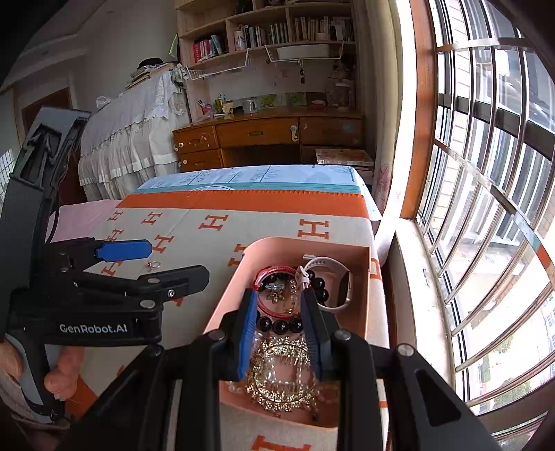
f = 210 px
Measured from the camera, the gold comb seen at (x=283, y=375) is 160 mm away.
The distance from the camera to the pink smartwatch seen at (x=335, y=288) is 227 mm.
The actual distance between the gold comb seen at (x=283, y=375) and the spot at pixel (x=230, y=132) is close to 1242 mm.
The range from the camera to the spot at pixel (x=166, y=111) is 1145 mm.
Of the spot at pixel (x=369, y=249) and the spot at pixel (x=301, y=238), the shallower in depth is the spot at pixel (x=369, y=249).
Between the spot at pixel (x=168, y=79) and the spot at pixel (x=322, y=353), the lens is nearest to the spot at pixel (x=322, y=353).
